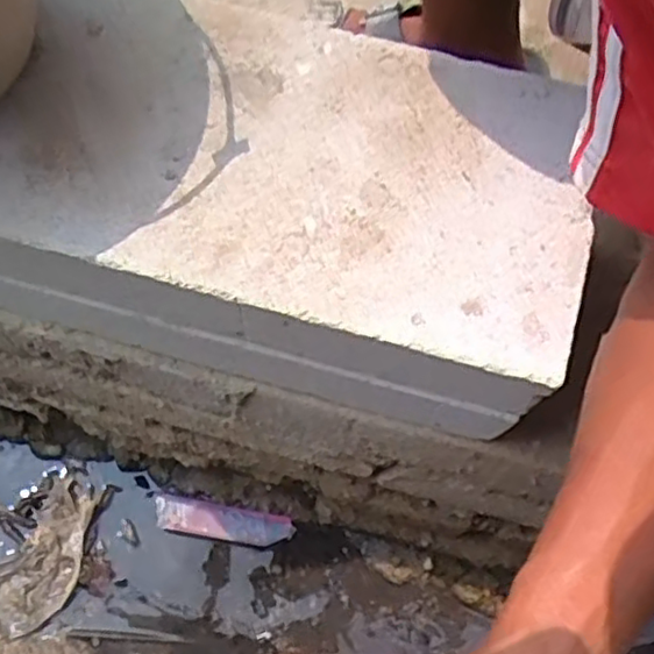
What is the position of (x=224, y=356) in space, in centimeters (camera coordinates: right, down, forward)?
(-7.4, 2.2, 54.8)

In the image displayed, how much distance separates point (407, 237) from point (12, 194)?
0.239 metres

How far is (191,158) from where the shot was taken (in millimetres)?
481

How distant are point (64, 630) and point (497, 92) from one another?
0.704 metres

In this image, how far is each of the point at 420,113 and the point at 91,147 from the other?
204 millimetres

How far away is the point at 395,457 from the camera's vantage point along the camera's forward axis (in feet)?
2.071

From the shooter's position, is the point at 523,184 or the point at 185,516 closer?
the point at 523,184

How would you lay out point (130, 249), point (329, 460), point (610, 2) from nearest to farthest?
point (610, 2) → point (130, 249) → point (329, 460)

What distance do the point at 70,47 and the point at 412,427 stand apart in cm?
34.8

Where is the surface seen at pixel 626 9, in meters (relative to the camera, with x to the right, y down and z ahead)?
(0.102, -0.108, 0.288)

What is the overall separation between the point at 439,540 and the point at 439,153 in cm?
45.8

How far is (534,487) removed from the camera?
2.010 feet

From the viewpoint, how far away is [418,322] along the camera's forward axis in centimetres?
45.5

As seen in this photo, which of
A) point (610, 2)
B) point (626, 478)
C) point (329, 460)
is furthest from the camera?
point (329, 460)

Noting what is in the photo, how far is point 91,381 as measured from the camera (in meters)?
0.658

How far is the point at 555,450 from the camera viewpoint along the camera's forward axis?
0.583 meters

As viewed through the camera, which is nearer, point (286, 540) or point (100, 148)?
point (100, 148)

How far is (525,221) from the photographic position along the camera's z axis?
0.479 metres

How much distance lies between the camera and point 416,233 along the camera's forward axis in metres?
0.472

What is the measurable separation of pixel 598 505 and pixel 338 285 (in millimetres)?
190

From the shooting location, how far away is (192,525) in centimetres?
87.9

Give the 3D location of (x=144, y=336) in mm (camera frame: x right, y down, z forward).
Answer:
(-134, 8, 555)

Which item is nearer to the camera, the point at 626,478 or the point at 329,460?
the point at 626,478
